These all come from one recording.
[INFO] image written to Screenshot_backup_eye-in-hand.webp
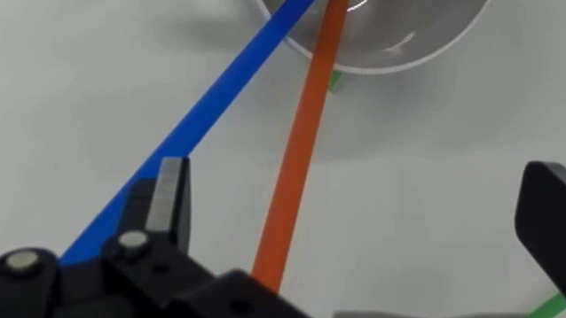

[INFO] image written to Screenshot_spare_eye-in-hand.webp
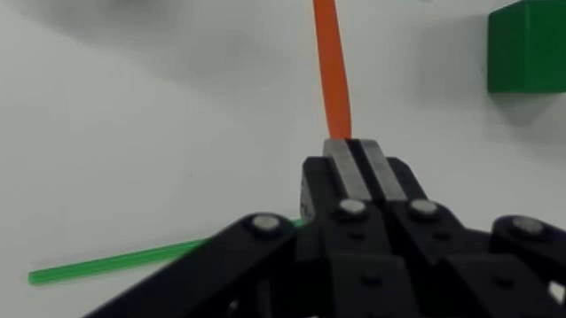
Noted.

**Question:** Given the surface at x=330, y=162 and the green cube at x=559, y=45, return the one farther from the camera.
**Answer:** green cube at x=559, y=45

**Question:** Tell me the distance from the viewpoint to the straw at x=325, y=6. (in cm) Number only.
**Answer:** 37.6

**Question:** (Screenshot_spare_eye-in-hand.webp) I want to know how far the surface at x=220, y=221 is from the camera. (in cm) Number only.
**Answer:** 38.7

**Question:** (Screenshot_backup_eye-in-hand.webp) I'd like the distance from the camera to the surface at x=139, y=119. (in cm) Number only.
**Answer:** 30.9

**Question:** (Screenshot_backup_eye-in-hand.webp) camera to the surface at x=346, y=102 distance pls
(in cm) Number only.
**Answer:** 31.9

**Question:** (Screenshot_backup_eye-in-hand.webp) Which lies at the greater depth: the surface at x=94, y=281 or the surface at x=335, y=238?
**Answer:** surface at x=335, y=238

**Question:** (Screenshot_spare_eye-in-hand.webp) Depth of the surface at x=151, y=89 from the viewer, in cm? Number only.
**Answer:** 37.8

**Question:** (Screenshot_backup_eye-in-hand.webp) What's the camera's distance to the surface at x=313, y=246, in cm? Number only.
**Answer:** 33.8

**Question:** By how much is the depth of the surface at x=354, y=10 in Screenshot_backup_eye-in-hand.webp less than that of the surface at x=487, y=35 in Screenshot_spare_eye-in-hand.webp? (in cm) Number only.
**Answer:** 8.8

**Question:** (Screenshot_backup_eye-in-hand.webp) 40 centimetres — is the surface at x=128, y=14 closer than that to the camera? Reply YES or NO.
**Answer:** YES

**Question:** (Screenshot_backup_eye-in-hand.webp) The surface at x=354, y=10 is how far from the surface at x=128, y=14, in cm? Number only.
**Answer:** 11.2

